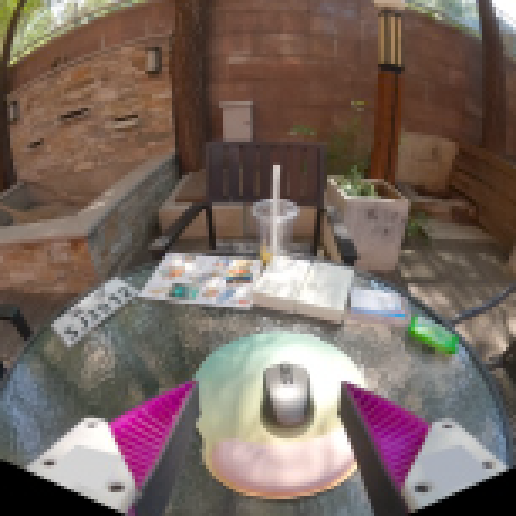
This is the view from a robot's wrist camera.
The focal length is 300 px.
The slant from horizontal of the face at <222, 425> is 2°.
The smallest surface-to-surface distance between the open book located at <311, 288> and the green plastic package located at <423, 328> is 0.110 metres.
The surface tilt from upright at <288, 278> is 89°.
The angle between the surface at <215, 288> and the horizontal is 1°.
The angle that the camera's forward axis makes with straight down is 58°.
